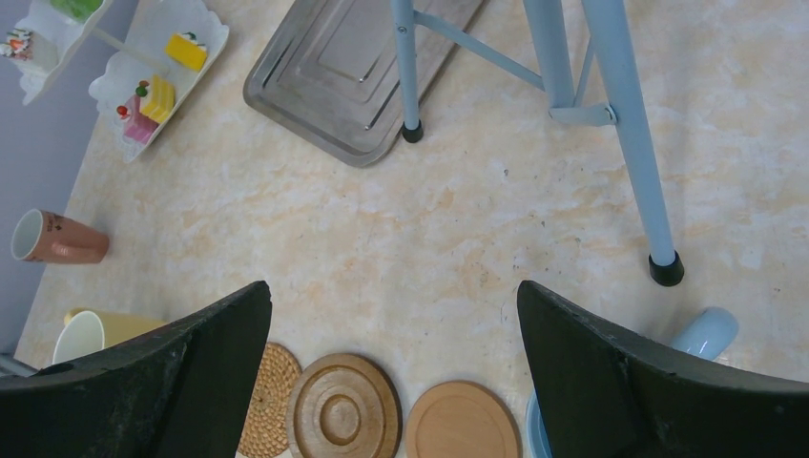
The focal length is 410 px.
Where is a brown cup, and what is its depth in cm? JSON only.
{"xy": [51, 239], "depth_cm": 52.2}
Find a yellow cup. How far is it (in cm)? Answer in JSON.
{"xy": [96, 329], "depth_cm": 40.7}
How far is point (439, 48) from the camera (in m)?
0.423
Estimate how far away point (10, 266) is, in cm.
67.1
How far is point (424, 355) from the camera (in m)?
0.347
